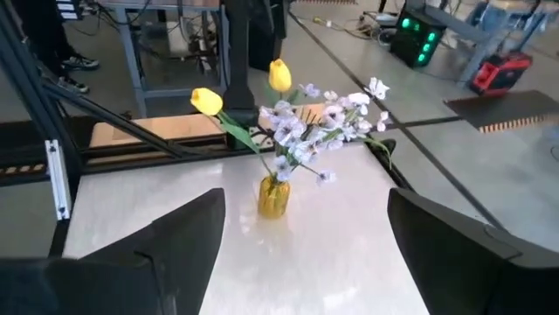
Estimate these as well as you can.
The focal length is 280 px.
Tell me whether the yellow vase at (274, 197) is closer to the camera than the spot at pixel (106, 94). -> Yes.
Please report the distance between the lens and the spot at pixel (390, 263). [m] -> 0.6
From the camera's viewpoint, is the spot at pixel (391, 71) closer in than the spot at pixel (326, 294)? -> No.
I'm wondering how far the yellow vase at (274, 197) is from the spot at pixel (390, 263). [m] -> 0.3
From where this photo was taken, how far away is the spot at pixel (106, 31)? [m] -> 2.9
